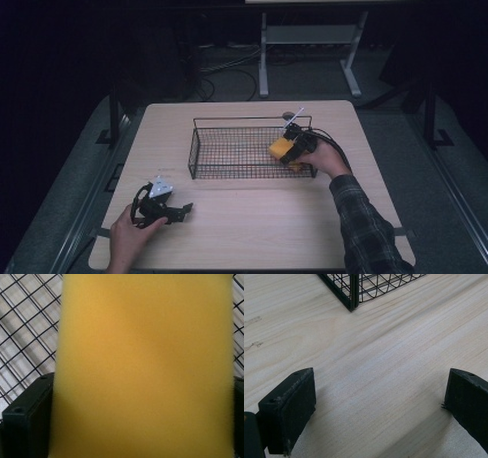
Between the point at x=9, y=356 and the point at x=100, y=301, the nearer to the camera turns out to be the point at x=100, y=301.
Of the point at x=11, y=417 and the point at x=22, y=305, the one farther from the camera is the point at x=22, y=305.
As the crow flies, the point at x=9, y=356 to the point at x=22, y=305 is 0.034 m.
